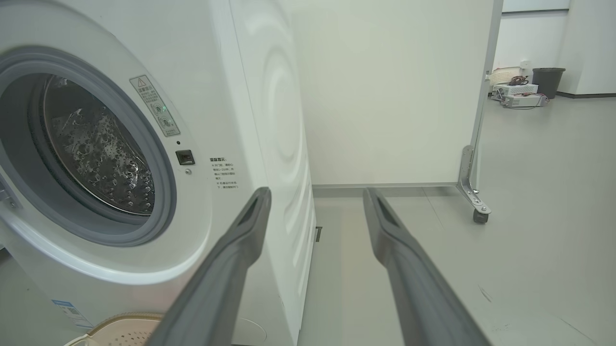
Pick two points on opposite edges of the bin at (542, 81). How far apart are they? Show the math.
Physical span ≈ 30.0 cm
Endpoints: (532, 81), (558, 83)
Span in the image = sqrt((558 - 532)^2 + (83 - 81)^2) = 26 px
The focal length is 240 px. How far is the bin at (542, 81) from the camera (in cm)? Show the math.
Depth = focal length * physical span / span in the image = 240 * 30.0 / 26 = 276.9 cm
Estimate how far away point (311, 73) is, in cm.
85.1
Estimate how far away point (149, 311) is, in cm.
50.9
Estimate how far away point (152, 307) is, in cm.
50.0
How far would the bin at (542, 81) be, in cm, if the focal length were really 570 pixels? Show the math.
Depth = focal length * physical span / span in the image = 570 * 30.0 / 26 = 657.7 cm
